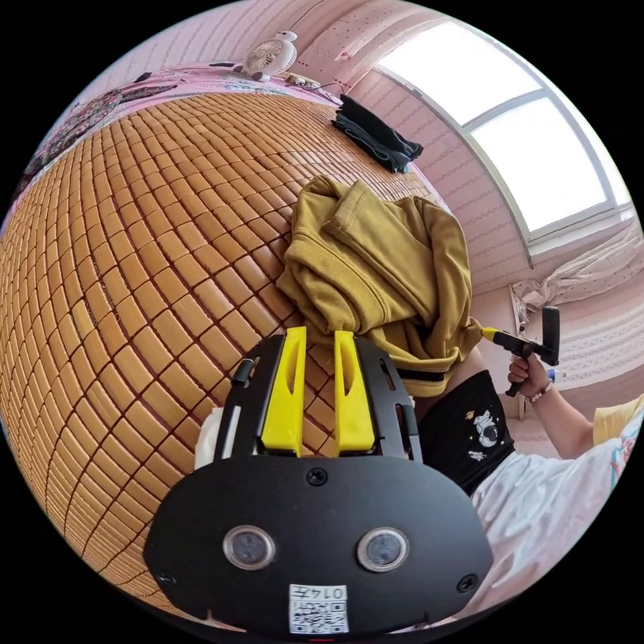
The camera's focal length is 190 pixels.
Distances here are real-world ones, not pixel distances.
(1) Distance between the spot at pixel [196, 220] and the spot at pixel [318, 310] please
A rough figure will do.
Solution: 150 mm
(2) How far does the spot at pixel [265, 408] lie from the point of view of this shot? A rough figure will do.
Solution: 70 mm
(3) Of the two, the spot at pixel [376, 365] and the spot at pixel [286, 321], which one is farther back?
Solution: The spot at pixel [286, 321]
(4) From where this photo was taken, how far away is the spot at pixel [196, 220]? A rough figure will do.
Solution: 141 mm
(5) Where along the depth axis is the spot at pixel [318, 310], counting from the camera? A rough figure will do.
Solution: 162 mm
(6) Measure the spot at pixel [359, 212] to the spot at pixel [286, 321], straight line. A rough figure will do.
Solution: 138 mm
(7) How far away from the viewer does the spot at pixel [359, 212] sit? A rough figure will do.
Solution: 177 mm
